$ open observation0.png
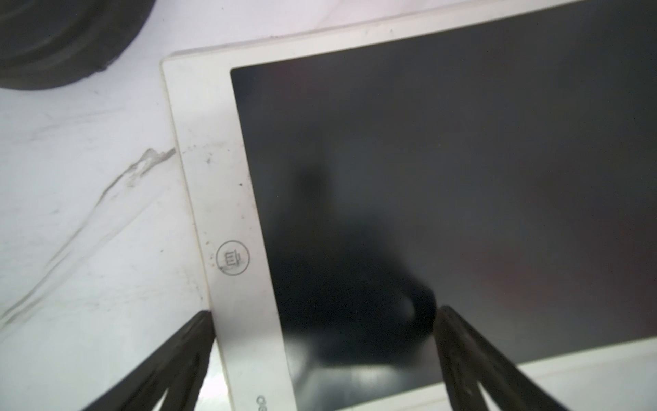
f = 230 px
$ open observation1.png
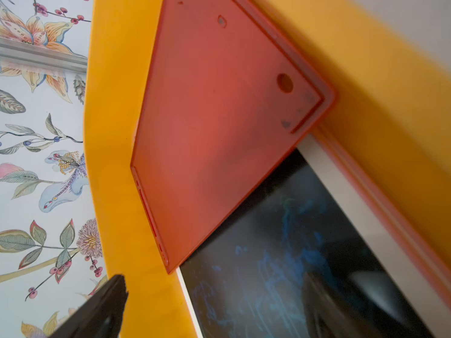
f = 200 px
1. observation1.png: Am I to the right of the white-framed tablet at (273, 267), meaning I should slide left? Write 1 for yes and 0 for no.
0
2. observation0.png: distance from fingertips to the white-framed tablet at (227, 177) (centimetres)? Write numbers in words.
seven centimetres
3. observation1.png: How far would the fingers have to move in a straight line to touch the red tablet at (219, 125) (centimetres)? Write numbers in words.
nine centimetres
